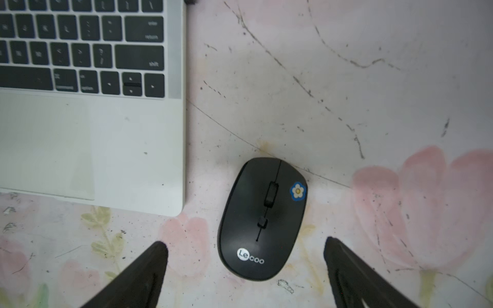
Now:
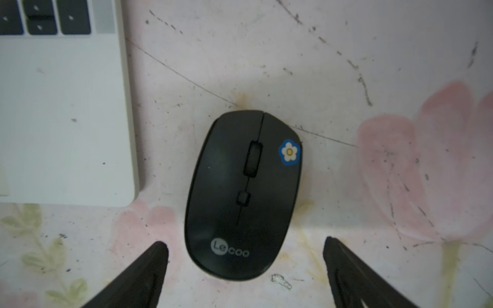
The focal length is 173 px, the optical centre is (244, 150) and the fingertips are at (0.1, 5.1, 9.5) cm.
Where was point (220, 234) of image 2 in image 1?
[244, 246]
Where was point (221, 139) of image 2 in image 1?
[249, 178]
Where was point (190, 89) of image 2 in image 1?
[227, 136]
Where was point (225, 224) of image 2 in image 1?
[249, 239]
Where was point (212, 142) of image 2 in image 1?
[242, 179]
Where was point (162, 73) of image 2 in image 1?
[208, 123]
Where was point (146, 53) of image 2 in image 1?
[198, 109]
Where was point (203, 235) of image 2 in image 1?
[232, 245]
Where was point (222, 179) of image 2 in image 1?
[248, 207]
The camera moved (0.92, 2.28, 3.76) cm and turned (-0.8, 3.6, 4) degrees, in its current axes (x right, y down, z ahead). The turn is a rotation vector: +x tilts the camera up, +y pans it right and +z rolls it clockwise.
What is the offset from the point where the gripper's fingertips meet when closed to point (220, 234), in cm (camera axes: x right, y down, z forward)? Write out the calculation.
Match in image 1: (244, 246)
Lens distortion: small
Corrected for the turn = (244, 246) rotated by (0.8, -3.6, -4) degrees = (240, 243)
Shift in x = 240 - 220 = 20 px
Pixels from centre = 240 - 244 = -4 px
Depth = (focal length × move right - pixels from centre × move ahead) / shift = (173 × 0.92 - (-4) × 3.76) / 20 = (159.16 - (-15.04)) / 20 = 174.2 / 20 = 8.7 cm
Right of the camera ≈ -1.2 cm
Down from the camera ≈ 3.9 cm
From the fingertips = (right, down, depth) - fingertips = (-1.2, 3.9, 8.7) - (0.1, 5.1, 9.5) = (-1.3, -1.2, -0.8) cm
Between the fingers? maybe
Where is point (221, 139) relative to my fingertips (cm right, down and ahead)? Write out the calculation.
Match in image 1: (249, 178)
Lens distortion: small
Corrected for the turn = (249, 178) rotated by (0.8, -3.6, -4) degrees = (240, 175)
Shift in y = 175 - 139 = 36 px
Pixels from centre = 175 - 150 = 25 px
Depth = (focal length × move down - pixels from centre × move ahead) / shift = (173 × 2.28 - 25 × 3.76) / 36 = (394.44 - 94) / 36 = 300.44 / 36 = 8.3 cm
Right of the camera = (x - centre x) × depth / focal length = (221 - 244) × 8.3 / 173 = -1.1 cm
Down from the camera = (y - centre y) × depth / focal length = (139 - 150) × 8.3 / 173 = -0.5 cm
From the fingertips = (right, down, depth) - fingertips = (-1.1, -0.5, 8.3) - (0.1, 5.1, 9.5) = (-1.2, -5.6, -1.2) cm
Between the fingers? no
